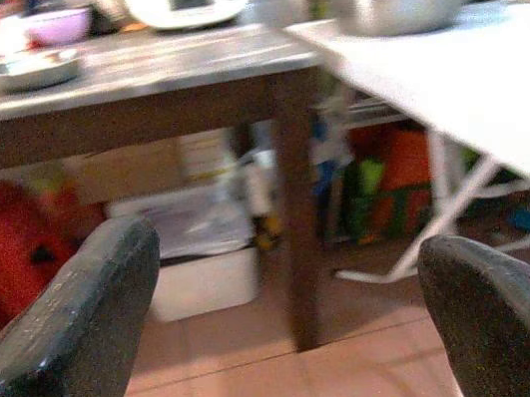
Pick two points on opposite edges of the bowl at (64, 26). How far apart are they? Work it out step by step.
Real size ~ 13.5 cm
Opposite edges: (28, 32), (89, 23)
Size in pixels = sqrt((89 - 28)**2 + (32 - 23)**2) = 62 px
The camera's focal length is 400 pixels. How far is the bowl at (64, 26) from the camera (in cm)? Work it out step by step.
Depth = focal length * real size / size in pixels = 400 * 13.5 / 62 = 87.1 cm
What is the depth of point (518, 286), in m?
0.069
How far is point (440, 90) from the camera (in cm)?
39.1
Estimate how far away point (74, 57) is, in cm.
64.9
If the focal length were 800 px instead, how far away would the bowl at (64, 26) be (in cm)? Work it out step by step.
Depth = focal length * real size / size in pixels = 800 * 13.5 / 62 = 174.2 cm
